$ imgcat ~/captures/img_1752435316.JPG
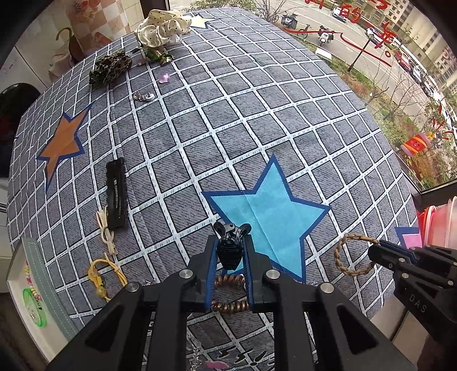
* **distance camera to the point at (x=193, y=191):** 17.5 cm.
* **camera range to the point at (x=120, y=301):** 5.3 cm.
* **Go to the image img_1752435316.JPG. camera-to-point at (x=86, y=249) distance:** 15.3 cm.
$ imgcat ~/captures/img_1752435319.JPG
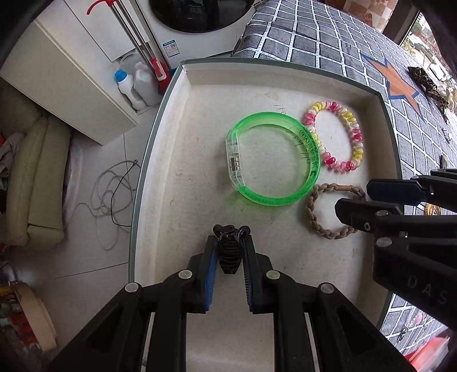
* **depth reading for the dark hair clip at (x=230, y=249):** 11.7 cm.
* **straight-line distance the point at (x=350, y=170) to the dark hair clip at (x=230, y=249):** 12.6 cm.
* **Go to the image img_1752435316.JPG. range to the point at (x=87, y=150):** 18.0 cm.
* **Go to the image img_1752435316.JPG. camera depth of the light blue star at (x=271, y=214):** 17.4 cm.
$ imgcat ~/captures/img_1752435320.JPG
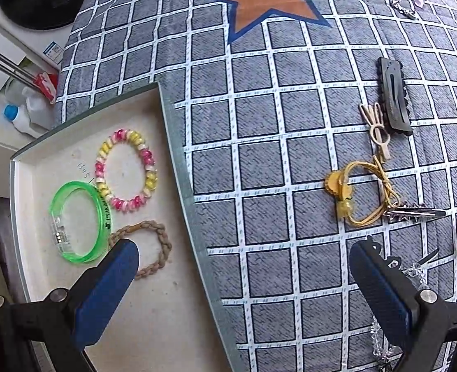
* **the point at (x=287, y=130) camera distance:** 20.3 cm.
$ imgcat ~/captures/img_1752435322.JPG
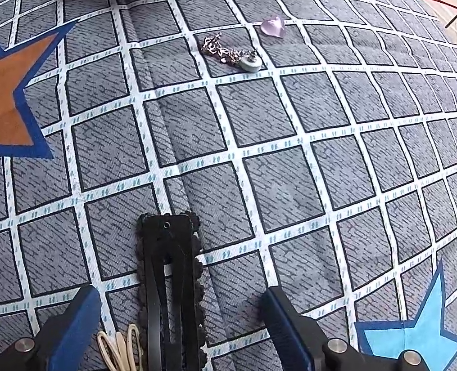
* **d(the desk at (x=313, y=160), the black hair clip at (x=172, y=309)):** 10.2 cm.
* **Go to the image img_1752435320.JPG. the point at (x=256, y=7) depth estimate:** 22.5 cm.
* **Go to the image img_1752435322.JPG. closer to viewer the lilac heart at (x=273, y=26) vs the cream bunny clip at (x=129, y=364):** The cream bunny clip.
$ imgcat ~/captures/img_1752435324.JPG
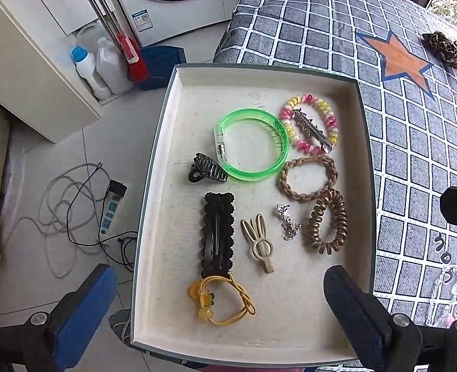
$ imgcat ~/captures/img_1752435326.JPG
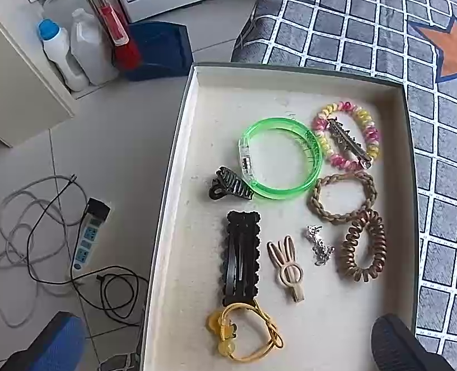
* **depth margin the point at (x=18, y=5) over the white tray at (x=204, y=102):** 43.0 cm.
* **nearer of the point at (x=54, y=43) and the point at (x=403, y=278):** The point at (x=403, y=278).
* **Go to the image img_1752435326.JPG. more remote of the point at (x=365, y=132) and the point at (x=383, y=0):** The point at (x=383, y=0).
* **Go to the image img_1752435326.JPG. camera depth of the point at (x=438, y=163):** 31.1 cm.
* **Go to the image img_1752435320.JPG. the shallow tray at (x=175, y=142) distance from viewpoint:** 19.5 cm.
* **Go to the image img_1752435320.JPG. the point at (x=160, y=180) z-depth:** 21.1 cm.
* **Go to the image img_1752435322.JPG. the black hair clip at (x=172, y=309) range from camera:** 11.0 cm.
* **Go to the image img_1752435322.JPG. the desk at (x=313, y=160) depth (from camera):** 14.4 cm.
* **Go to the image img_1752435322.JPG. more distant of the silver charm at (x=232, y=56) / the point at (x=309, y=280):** The silver charm at (x=232, y=56).
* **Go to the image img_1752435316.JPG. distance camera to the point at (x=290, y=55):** 23.8 cm.
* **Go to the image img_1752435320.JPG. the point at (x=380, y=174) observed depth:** 17.7 cm.
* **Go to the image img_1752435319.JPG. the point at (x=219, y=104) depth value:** 15.6 cm.
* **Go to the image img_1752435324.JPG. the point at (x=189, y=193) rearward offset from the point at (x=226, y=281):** 4.1 cm.
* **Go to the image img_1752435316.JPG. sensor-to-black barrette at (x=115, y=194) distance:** 16.6 cm.
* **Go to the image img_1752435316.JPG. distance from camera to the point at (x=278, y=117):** 20.1 cm.
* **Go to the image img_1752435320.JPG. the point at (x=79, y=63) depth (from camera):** 25.1 cm.
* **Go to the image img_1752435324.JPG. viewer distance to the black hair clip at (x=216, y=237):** 22.9 cm.
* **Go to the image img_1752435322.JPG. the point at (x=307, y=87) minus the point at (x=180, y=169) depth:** 2.6 cm.
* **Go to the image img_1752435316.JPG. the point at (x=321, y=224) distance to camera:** 17.4 cm.
